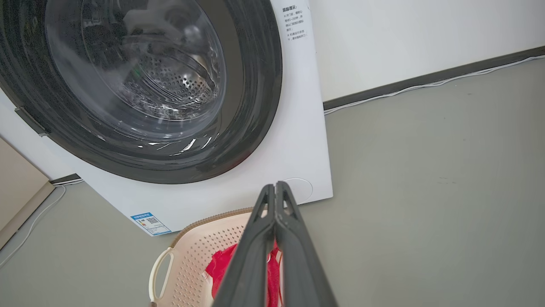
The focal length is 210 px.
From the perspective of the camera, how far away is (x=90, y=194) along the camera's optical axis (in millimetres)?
1140

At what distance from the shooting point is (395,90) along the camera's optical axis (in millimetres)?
1070

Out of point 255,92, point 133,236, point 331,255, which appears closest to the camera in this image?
point 255,92

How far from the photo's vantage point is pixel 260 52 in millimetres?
353

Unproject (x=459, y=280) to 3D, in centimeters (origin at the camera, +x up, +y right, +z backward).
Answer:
(-23.5, 40.1, -42.4)

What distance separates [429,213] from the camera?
560mm

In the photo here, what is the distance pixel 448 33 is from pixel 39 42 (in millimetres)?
1392

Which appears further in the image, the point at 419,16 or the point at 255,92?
the point at 419,16

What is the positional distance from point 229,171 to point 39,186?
5.086ft

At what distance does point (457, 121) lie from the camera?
31.36 inches

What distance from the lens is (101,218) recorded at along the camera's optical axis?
951 millimetres

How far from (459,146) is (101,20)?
3.397 feet

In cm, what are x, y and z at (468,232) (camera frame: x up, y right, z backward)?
(-15.3, 48.7, -49.6)

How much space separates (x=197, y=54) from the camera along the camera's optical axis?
42.0 cm

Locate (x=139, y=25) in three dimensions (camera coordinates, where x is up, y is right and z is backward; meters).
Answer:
(0.268, -0.244, -0.378)

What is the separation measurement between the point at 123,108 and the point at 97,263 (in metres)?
0.623

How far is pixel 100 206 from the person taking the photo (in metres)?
1.024

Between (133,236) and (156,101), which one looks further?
(133,236)

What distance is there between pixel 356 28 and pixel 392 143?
0.513 meters

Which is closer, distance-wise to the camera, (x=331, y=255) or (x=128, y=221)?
(x=331, y=255)

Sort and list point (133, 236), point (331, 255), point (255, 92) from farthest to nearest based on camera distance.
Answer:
point (133, 236)
point (331, 255)
point (255, 92)

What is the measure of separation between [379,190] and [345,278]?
0.303m

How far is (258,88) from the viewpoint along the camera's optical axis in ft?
1.292
